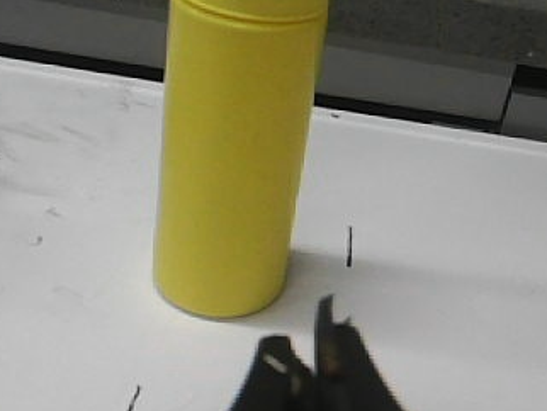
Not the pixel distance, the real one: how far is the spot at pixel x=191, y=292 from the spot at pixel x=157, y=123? 19.1 cm
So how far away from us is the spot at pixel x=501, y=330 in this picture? 40.4 cm
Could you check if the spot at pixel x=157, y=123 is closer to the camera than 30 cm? no
